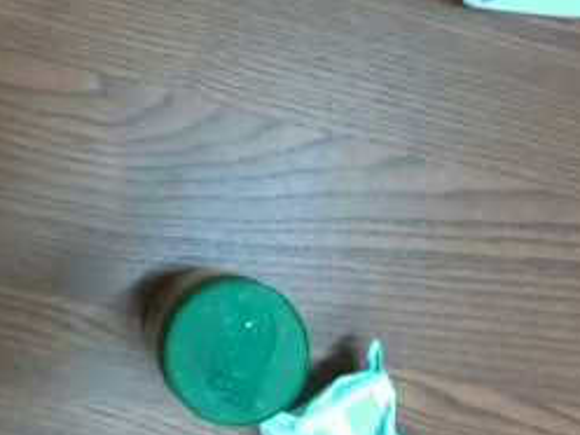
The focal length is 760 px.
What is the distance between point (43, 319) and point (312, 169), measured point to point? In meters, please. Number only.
0.170

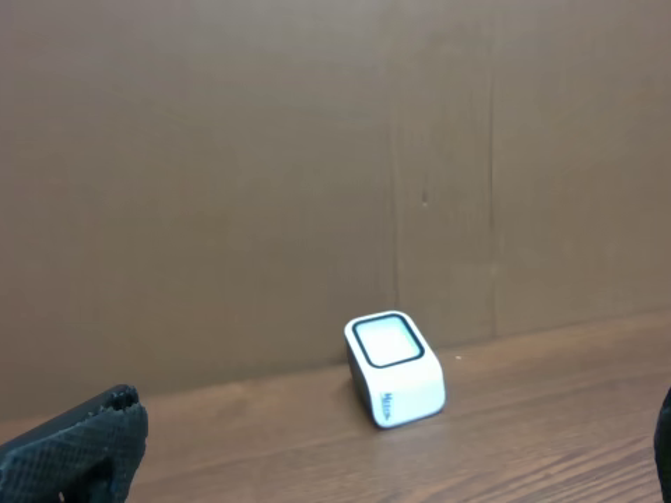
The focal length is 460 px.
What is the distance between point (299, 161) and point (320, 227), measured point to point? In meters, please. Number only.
0.091

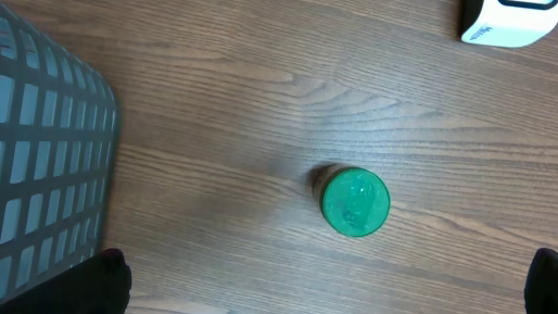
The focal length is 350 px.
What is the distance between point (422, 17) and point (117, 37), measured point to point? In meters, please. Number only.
0.361

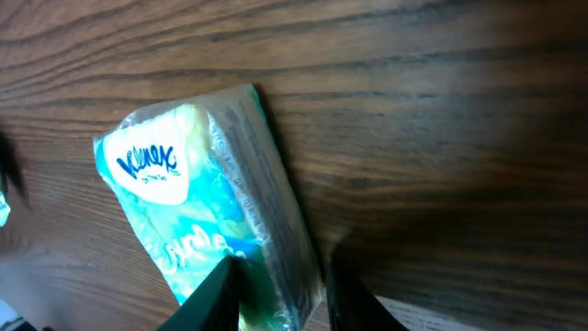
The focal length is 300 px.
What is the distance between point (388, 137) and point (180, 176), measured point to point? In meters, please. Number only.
0.051

